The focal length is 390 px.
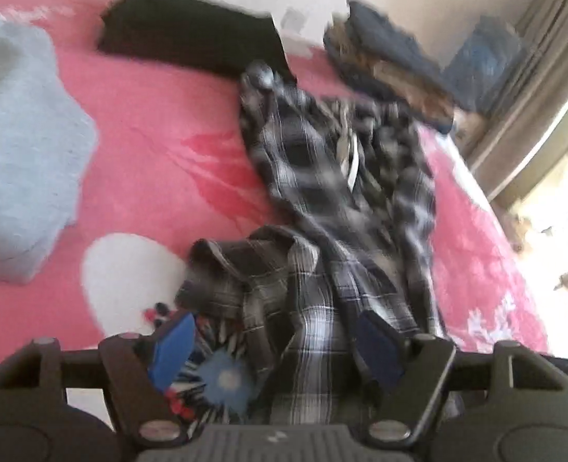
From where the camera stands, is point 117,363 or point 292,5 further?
point 292,5

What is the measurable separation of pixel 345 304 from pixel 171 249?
14.4cm

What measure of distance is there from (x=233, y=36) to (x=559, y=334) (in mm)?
1808

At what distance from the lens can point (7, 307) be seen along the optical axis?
21.3 centimetres

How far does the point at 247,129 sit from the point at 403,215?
20.7 centimetres

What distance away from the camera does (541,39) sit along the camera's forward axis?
122.4 centimetres

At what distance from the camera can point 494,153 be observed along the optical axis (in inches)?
60.21

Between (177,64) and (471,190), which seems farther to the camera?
(471,190)

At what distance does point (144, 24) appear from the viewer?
1.536 ft

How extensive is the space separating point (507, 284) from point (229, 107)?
17.52 inches

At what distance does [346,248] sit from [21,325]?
10.65 inches

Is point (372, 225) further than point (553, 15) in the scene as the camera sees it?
No

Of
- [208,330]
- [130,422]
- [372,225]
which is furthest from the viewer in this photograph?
[372,225]

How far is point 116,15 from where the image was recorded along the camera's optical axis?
458 mm

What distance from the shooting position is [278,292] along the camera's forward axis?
28.5 cm

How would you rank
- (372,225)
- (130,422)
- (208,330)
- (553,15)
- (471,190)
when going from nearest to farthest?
(130,422), (208,330), (372,225), (471,190), (553,15)

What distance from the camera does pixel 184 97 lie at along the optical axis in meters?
0.439

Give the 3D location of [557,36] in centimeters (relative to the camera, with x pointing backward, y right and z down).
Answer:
(-115.3, 114.9, -80.0)

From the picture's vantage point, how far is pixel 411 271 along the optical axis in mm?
374

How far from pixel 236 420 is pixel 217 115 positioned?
33.7 centimetres

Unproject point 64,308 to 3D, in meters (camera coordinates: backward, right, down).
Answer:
(-0.234, -0.152, 0.054)

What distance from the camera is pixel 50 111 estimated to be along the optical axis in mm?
246

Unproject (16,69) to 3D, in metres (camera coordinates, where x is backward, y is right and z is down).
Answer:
(-0.225, -0.204, -0.124)
